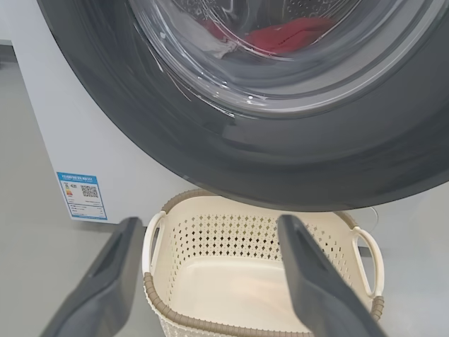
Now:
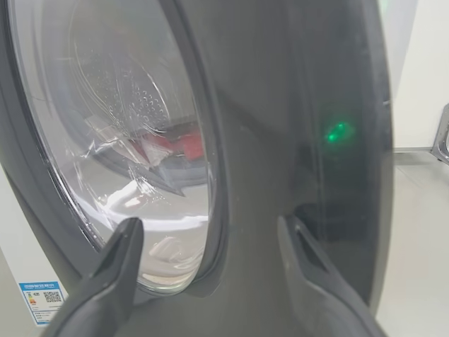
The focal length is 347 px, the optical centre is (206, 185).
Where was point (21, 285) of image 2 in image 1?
[59, 174]
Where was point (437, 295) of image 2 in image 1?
out of view
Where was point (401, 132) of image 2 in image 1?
out of view
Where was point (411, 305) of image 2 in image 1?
out of view
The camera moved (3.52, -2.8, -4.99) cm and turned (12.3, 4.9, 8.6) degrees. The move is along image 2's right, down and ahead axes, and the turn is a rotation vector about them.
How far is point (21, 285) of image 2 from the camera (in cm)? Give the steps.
In image 1: (59, 174)
Lens distortion: small
With the camera's turn undone = (59, 174) rotated by (-12.3, -4.9, -8.6) degrees = (24, 276)
Disparity in y = 276 - 285 = -9 px, too small to triangulate
Estimated depth ~ 56.9 cm
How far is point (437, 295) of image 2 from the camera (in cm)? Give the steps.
In image 1: out of view, so can't triangulate
Estimated depth ~ 65.6 cm
